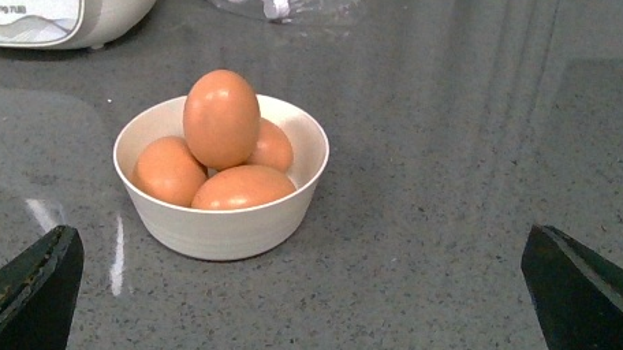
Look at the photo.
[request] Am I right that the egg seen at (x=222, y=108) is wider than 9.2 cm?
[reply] no
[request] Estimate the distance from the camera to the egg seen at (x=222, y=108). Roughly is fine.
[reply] approx. 28 cm
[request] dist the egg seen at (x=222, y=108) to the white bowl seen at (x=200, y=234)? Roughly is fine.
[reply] approx. 6 cm
